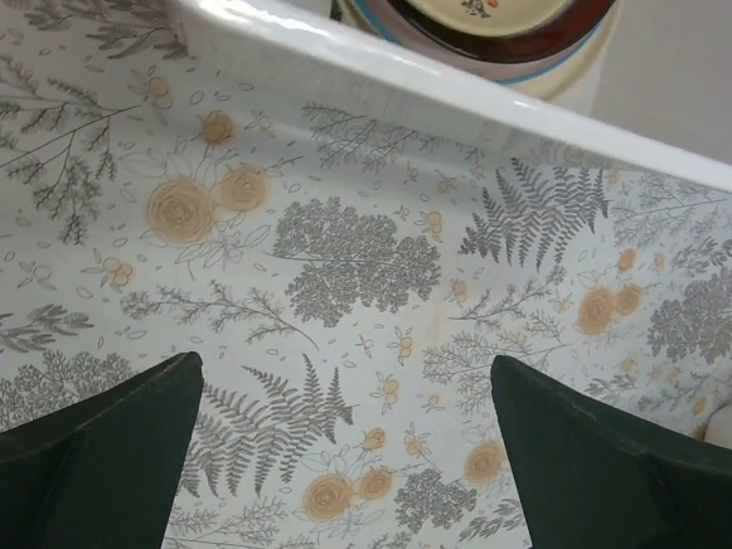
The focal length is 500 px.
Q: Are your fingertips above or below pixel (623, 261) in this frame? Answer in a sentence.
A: The fingertips appear below pixel (623, 261) in the frame.
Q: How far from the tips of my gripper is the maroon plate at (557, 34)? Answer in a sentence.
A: Right now, the maroon plate at (557, 34) is 24.7 centimetres from the gripper tips.
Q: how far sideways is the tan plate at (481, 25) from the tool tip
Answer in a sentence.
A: The arm's lateral step to align the jaws with the tan plate at (481, 25) is 6.9 centimetres right.
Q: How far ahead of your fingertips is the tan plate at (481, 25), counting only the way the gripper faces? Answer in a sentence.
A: The fingertips would draw even with the tan plate at (481, 25) after a forward move of 19.8 centimetres.
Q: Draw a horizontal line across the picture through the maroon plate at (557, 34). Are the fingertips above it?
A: No.
